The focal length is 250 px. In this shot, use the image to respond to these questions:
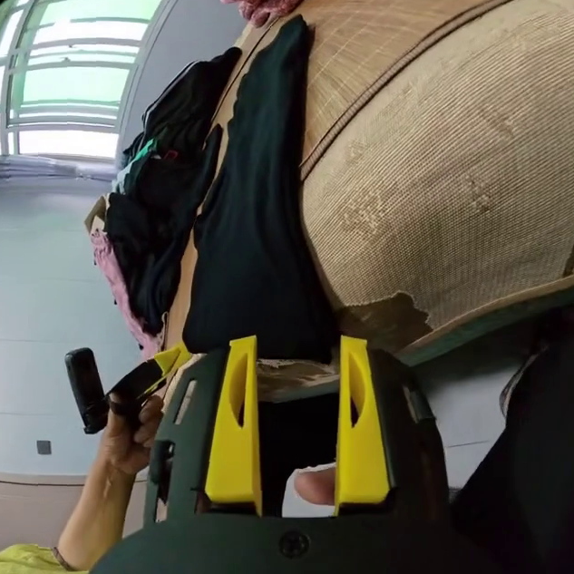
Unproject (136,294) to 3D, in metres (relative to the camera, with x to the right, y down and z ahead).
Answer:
(-0.569, 0.001, 0.879)

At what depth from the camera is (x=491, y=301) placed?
173 mm

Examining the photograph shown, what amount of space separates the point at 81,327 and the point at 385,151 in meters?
2.336

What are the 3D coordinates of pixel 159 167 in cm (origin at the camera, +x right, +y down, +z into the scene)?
(-39.7, -39.7, 72.7)

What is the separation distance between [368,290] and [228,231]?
0.171 metres

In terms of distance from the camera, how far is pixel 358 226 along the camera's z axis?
0.163m

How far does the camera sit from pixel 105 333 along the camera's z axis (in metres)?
1.748

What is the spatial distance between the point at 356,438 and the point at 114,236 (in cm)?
94.2

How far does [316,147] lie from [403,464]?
8.05 inches

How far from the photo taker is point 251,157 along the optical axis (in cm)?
28.3

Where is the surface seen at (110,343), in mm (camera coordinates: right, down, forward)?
(-1424, 365, 1724)

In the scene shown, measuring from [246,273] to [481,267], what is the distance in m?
0.193

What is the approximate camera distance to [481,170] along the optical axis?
0.349 ft

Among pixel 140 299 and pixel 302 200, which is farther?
pixel 140 299

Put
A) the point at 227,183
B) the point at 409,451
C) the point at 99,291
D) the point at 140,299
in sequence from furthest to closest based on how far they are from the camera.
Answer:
the point at 99,291 → the point at 140,299 → the point at 227,183 → the point at 409,451

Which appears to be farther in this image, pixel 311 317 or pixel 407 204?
pixel 311 317

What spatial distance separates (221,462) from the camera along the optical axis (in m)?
0.057

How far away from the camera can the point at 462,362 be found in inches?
21.85

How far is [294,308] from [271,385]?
0.244m

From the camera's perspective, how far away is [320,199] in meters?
0.180

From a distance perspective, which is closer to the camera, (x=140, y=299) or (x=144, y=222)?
(x=144, y=222)

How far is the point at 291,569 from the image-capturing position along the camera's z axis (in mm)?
28

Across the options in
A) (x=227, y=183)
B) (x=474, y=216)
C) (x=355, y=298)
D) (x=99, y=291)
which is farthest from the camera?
(x=99, y=291)
